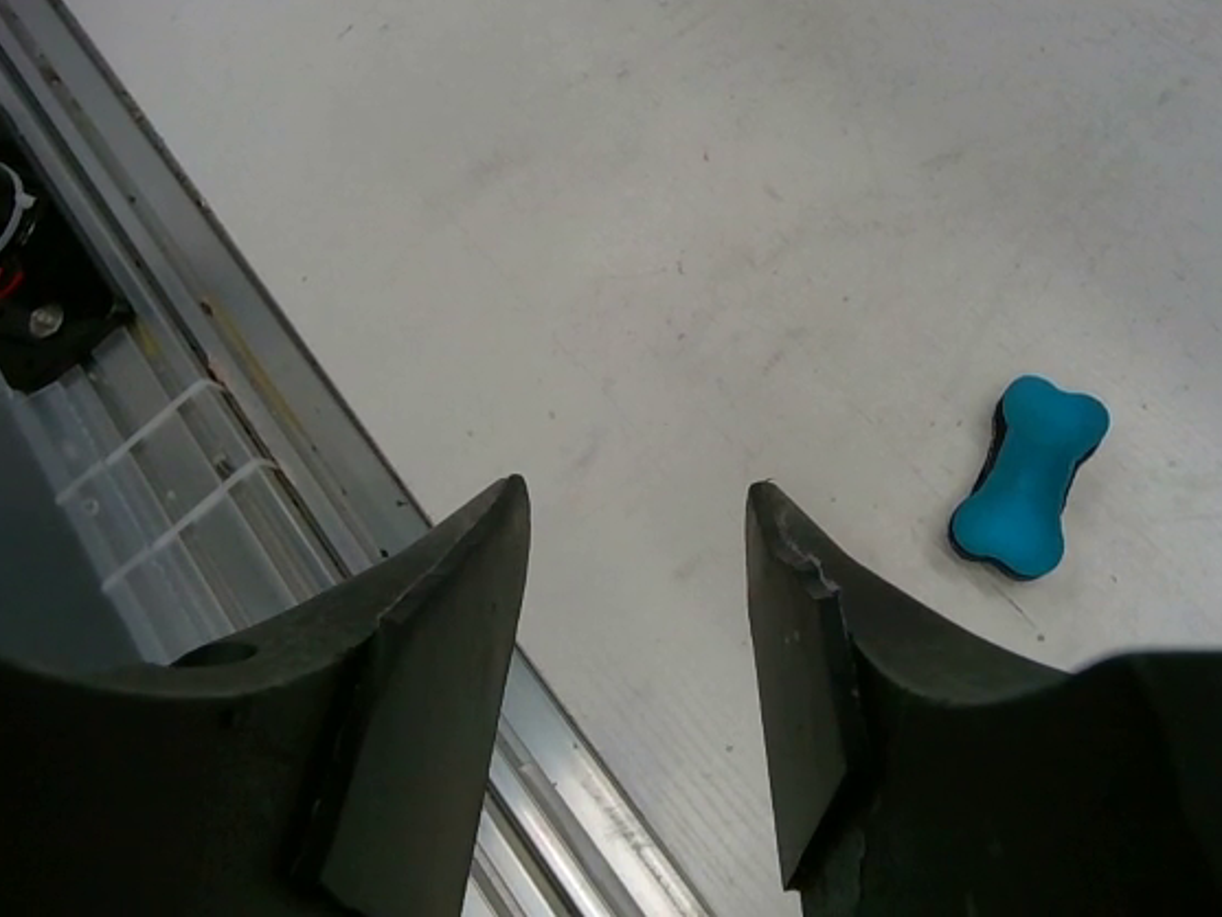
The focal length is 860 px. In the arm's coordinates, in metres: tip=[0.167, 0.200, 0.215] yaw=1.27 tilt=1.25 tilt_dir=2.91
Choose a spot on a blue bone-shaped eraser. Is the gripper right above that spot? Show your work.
Blue bone-shaped eraser: at (1049, 428)
Going straight down, the gripper lands at: (754, 624)
Gap right in the image ~ 0.112 m
Gap up in the image ~ 0.066 m
Image right, in the arm's axes = (cos(yaw), sin(yaw)) = (cos(1.27), sin(1.27)) = (0.296, 0.955)
Image up, in the arm's axes = (-sin(yaw), cos(yaw)) = (-0.955, 0.296)
Move = gap right * image right + gap up * image up = 0.112 * (0.296, 0.955) + 0.066 * (-0.955, 0.296) = (-0.030, 0.126) m
New position = tip + move = (0.167, 0.200) + (-0.030, 0.126) = (0.137, 0.326) m
Distance to move = sqrt((-0.030)**2 + 0.126**2) = 0.130 m
Lined up (within 0.02 m)? 0.130 >= 0.02, so no
